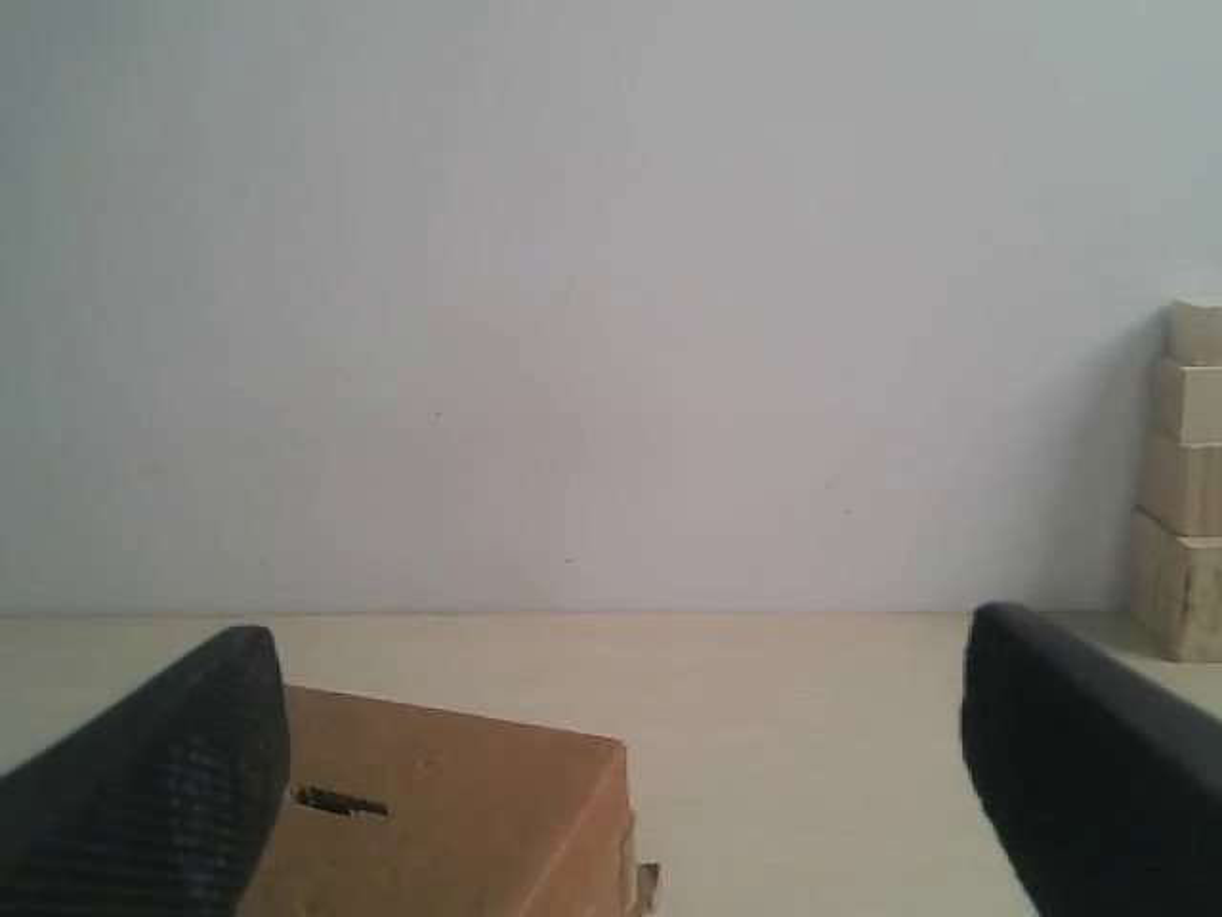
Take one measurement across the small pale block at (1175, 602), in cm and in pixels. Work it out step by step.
Real size ≈ 8.1 cm
Edges: (1175, 535), (1175, 660)
Size in pixels = 660 - 535 = 125 px
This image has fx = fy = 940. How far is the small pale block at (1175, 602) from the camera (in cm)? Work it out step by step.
Depth = focal length * real size / size in pixels = 940 * 8.1 / 125 = 60.9 cm
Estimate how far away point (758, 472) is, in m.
0.682
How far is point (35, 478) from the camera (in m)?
0.755
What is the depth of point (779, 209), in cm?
63.3
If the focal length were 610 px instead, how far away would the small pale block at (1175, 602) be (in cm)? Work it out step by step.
Depth = focal length * real size / size in pixels = 610 * 8.1 / 125 = 39.5 cm
